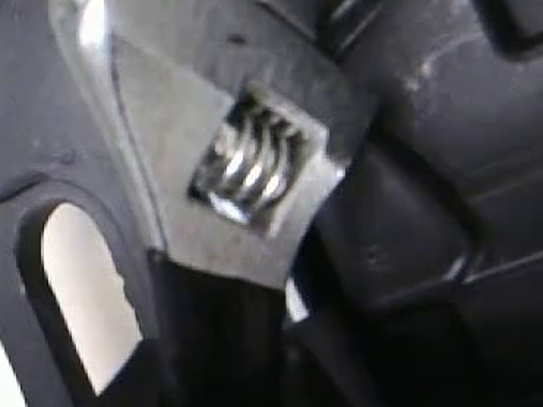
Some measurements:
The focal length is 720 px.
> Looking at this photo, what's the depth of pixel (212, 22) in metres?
Approx. 0.092 meters.
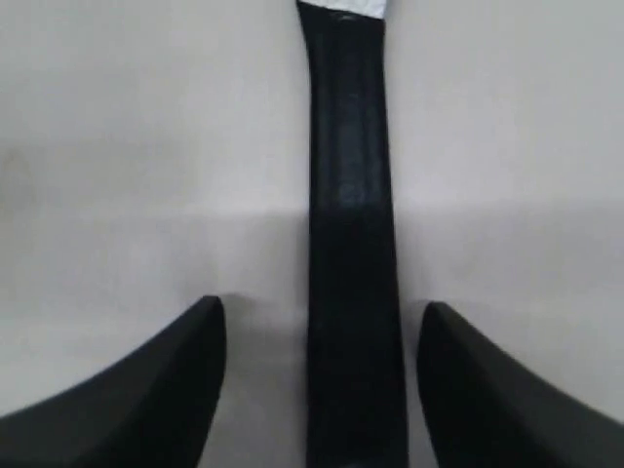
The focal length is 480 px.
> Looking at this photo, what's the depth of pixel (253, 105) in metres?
Approx. 0.129 meters.
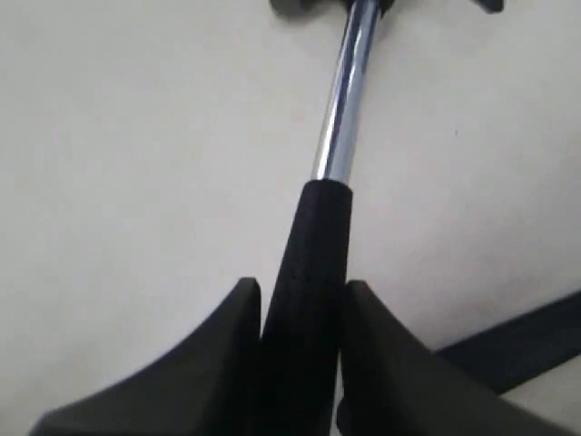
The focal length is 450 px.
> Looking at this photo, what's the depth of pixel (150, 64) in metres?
Approx. 0.223 meters.
